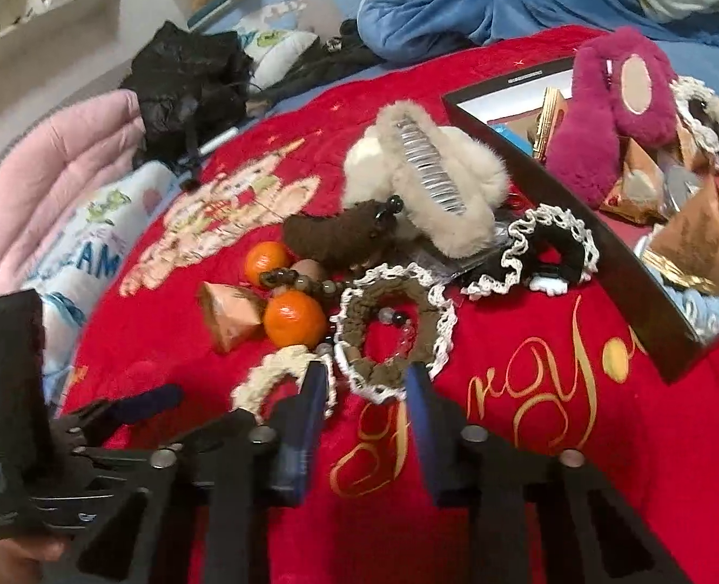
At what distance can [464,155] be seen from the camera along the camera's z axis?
0.183 meters

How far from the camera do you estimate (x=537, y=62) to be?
0.353 metres

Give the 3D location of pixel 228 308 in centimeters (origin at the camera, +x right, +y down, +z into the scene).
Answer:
(-8.8, 1.1, 21.1)

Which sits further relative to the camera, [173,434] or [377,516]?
[173,434]

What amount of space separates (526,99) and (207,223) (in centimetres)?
42.4

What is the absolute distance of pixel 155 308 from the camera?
1.076 feet

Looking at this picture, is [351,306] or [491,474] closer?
[491,474]

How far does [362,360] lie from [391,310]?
1.61 inches

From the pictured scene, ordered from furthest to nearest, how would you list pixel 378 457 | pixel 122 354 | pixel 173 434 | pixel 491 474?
pixel 122 354 → pixel 173 434 → pixel 378 457 → pixel 491 474

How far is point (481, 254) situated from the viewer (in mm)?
155

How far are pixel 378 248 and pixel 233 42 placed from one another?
4.188 ft

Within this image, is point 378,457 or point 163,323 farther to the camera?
point 163,323

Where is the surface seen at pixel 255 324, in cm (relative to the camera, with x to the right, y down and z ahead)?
(-6.7, 2.1, 20.7)

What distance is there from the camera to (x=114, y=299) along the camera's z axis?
409mm

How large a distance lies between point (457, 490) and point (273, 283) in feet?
0.599

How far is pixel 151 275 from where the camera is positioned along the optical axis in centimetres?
38.6

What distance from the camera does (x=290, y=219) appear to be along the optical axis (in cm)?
26.4

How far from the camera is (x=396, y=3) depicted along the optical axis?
0.547m

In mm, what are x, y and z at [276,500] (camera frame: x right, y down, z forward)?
(-19, 49, 66)

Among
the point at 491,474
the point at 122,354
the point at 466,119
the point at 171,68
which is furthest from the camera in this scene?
the point at 171,68

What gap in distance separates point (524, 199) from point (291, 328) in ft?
0.583

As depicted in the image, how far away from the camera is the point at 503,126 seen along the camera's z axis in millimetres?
261

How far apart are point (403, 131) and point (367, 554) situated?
0.230 m
